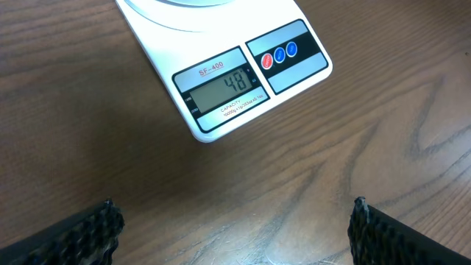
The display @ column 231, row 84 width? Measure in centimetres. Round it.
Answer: Around 2 centimetres across.
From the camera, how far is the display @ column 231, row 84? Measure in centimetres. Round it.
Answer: About 20 centimetres from the camera.
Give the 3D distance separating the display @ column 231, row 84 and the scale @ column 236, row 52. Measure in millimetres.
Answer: I get 30 millimetres.
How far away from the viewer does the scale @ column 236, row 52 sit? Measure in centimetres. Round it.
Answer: The depth is 21 centimetres.
